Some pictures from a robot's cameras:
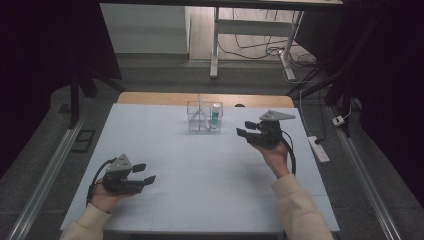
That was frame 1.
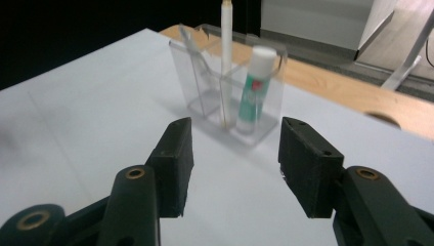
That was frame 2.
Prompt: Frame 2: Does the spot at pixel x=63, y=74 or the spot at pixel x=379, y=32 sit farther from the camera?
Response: spot at pixel x=379, y=32

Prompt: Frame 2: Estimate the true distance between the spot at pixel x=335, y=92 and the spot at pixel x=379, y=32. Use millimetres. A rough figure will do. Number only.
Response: 1770

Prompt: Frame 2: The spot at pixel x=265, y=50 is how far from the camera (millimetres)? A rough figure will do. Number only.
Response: 226

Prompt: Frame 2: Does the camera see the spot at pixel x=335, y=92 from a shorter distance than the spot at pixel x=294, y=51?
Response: Yes.

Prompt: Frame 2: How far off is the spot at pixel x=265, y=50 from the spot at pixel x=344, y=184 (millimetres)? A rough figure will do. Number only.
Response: 184

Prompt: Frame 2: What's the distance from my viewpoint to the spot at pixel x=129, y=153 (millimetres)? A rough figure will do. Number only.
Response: 281

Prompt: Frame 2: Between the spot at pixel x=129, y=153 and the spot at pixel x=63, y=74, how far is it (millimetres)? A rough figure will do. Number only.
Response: 298

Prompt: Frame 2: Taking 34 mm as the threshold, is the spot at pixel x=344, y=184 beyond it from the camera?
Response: Yes.

